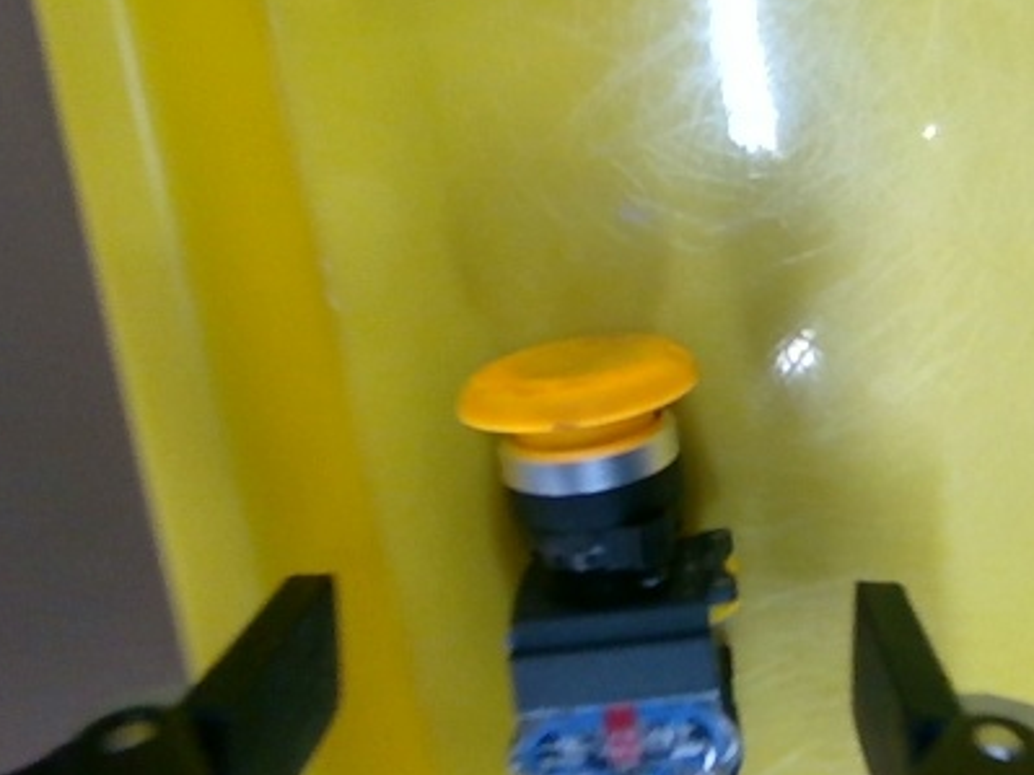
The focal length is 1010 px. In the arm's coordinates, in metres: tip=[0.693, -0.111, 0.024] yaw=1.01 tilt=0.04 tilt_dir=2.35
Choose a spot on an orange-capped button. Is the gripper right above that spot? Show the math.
Orange-capped button: at (602, 602)
Spot straight below the gripper: (603, 617)
Error right in the image ≈ 0.000 m
Error up in the image ≈ 0.002 m
Image right, in the arm's axes = (cos(yaw), sin(yaw)) = (cos(1.01), sin(1.01)) = (0.532, 0.847)
Image up, in the arm's axes = (-sin(yaw), cos(yaw)) = (-0.847, 0.532)
Move = error right × image right + error up × image up = 0.000 × (0.532, 0.847) + 0.002 × (-0.847, 0.532) = (-0.002, 0.001) m
New position = tip + move = (0.693, -0.111) + (-0.002, 0.001) = (0.691, -0.110) m
Distance to move = √((-0.002)² + 0.001²) = 0.002 m
Lined up (within 0.02 m)? 0.002 < 0.02, so yes
